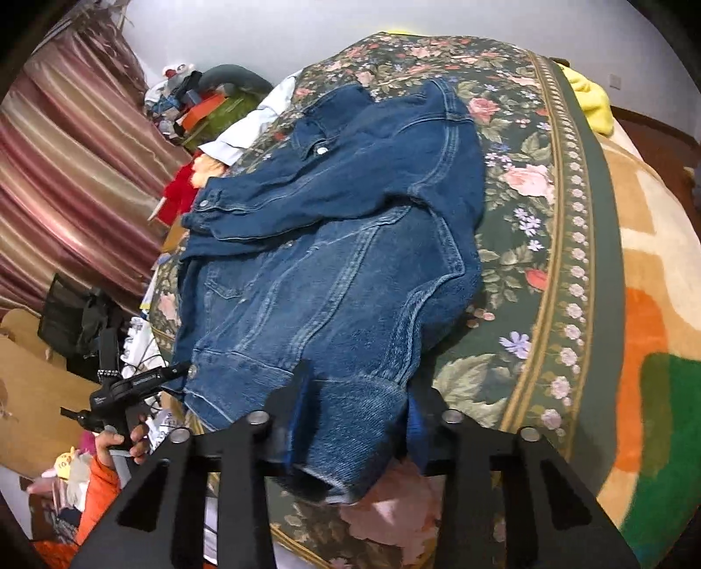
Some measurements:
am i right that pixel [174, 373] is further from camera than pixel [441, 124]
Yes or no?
yes
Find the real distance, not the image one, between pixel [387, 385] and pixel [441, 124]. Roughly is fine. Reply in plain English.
The distance separating pixel [387, 385] and pixel [441, 124] is roughly 10 inches.
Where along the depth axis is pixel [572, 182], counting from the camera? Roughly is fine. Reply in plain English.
The scene depth at pixel [572, 182] is 7 inches.
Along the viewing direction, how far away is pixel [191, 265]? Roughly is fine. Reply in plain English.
Seen from the camera, pixel [191, 265] lies at a depth of 15 inches.
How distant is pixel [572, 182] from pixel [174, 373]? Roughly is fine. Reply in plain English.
The actual distance between pixel [174, 373] and pixel [572, 182] is close to 20 inches.
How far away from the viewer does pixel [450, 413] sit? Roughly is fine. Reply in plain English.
The distance from the camera to pixel [450, 413] is 3 inches.
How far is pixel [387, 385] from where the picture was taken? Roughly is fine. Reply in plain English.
In this image, the depth of pixel [387, 385] is roughly 4 inches.
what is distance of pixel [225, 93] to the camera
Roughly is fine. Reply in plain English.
Measured from the camera, pixel [225, 93] is 47 inches away.
